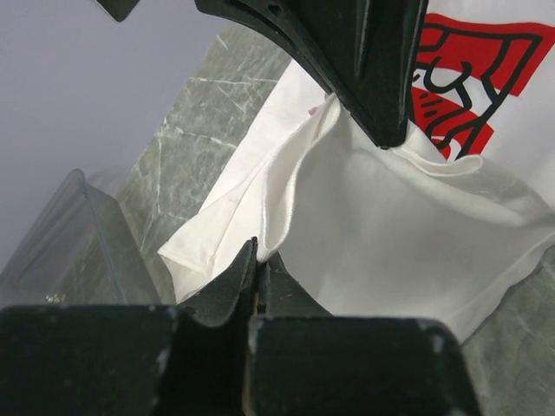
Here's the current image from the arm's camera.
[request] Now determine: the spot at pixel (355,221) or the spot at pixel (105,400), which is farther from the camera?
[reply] the spot at pixel (355,221)
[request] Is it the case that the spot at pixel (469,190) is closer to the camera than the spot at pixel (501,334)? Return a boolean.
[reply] true
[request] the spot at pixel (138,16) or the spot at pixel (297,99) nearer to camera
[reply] the spot at pixel (297,99)
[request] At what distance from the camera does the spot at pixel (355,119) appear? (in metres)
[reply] 0.155 m
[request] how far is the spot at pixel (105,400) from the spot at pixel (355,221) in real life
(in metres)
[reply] 0.154 m
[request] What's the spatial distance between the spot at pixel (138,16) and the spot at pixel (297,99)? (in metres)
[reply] 0.324 m
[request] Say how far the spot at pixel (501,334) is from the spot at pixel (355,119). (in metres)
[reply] 0.194 m
